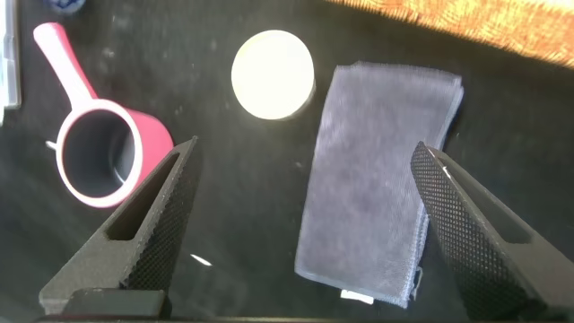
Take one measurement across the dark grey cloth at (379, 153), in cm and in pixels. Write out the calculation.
Actual span ≈ 17.9 cm
Edge pixels: (345, 288), (402, 66)
Span in pixels = sqrt((402 - 345)^2 + (288 - 66)^2) = 229 px
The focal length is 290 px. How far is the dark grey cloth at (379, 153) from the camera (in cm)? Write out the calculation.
Depth = focal length * actual span / span in pixels = 290 * 17.9 / 229 = 22.7 cm
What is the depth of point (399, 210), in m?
0.226
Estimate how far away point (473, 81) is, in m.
0.225
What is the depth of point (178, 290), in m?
0.290
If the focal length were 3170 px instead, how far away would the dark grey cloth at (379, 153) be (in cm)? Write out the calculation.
Depth = focal length * actual span / span in pixels = 3170 * 17.9 / 229 = 247.8 cm
